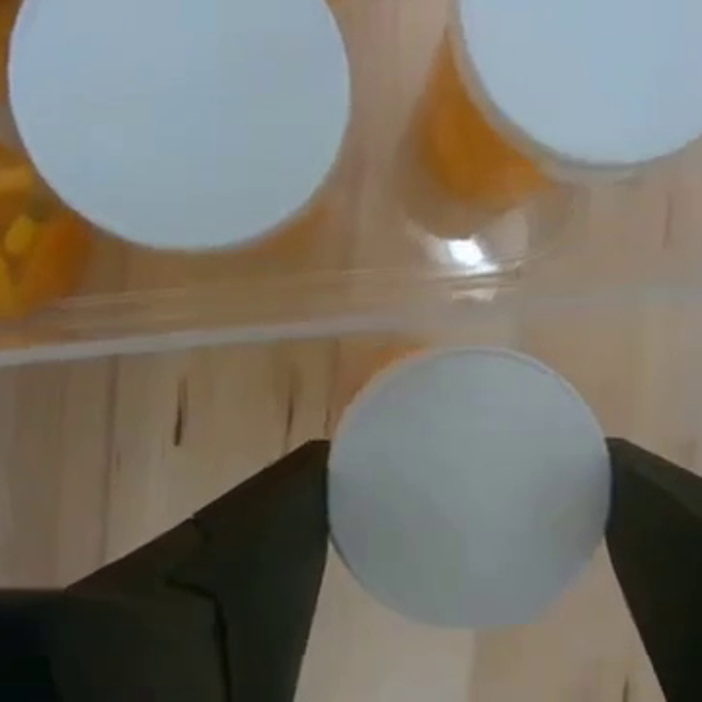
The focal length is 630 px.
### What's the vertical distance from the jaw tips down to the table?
~2.1 inches

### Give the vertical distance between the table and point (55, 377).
~0.0 inches

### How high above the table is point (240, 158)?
~2.8 inches

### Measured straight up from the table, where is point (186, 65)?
~2.8 inches

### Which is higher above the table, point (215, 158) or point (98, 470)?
Point (215, 158)

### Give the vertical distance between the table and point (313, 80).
~2.8 inches

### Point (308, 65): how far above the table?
~2.8 inches

